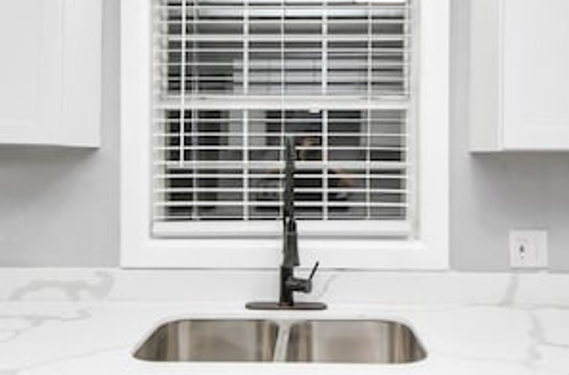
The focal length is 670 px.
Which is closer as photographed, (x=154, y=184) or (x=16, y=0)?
(x=16, y=0)

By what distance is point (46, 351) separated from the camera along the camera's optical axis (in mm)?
1677

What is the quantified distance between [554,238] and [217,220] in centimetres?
108

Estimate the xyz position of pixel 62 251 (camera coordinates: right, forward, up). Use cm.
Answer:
(-71, 219, -20)

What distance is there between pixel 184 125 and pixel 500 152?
40.2 inches

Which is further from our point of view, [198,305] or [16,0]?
[198,305]

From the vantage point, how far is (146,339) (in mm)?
1841

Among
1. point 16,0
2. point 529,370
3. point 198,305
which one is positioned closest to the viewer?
point 529,370

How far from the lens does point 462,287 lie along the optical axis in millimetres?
2117

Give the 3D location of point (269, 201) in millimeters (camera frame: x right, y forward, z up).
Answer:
(-49, 2240, -45)

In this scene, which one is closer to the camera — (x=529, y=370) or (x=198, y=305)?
(x=529, y=370)

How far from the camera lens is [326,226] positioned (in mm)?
2205

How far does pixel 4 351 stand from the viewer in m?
1.68

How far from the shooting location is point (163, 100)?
7.27 ft

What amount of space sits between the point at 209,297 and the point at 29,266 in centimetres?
59

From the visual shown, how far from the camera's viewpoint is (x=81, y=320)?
1.98m

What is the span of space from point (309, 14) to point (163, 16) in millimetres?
483

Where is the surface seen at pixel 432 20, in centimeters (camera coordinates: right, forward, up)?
(46, 207, 53)

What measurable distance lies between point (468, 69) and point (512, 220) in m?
0.50

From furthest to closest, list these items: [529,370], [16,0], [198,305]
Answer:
[198,305] > [16,0] > [529,370]

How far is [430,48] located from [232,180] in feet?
2.53

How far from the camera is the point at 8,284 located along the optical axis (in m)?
2.19

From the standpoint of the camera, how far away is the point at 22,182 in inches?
86.1
